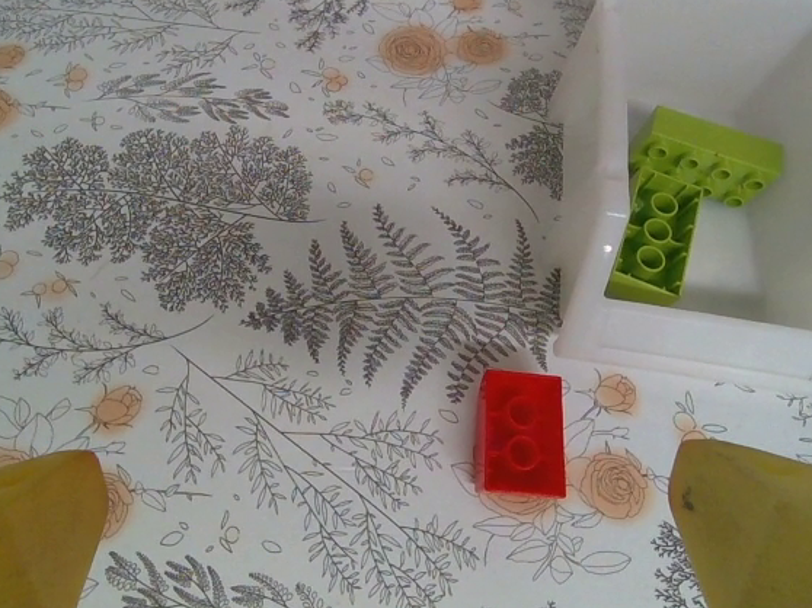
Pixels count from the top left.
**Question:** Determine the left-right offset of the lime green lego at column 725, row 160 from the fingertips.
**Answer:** right by 0.168 m

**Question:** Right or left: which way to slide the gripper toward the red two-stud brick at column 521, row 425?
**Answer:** right

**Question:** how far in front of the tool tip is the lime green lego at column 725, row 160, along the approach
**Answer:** 0.201 m

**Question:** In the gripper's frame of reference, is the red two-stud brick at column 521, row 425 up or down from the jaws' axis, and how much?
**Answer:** down by 0.086 m

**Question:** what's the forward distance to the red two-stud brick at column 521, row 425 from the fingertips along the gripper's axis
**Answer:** 0.109 m

